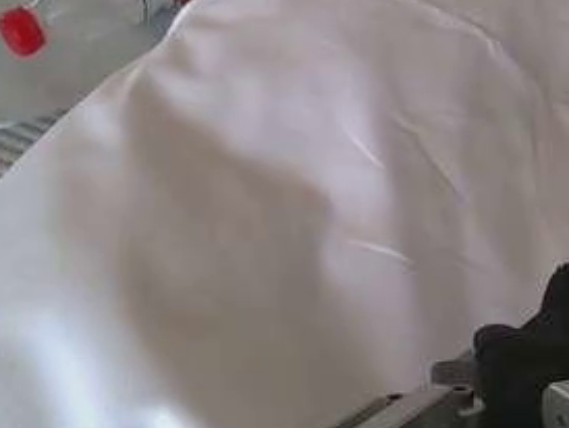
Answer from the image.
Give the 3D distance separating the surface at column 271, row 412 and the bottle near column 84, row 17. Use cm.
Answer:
44.5 cm.
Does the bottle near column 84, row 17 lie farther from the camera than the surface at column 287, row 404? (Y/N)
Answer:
Y.
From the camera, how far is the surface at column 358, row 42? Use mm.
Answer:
340 mm.
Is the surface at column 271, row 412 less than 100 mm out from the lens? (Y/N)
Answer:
N.
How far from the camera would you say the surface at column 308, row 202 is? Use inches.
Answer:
11.8 in.
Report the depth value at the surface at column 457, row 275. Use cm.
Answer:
29.5 cm.
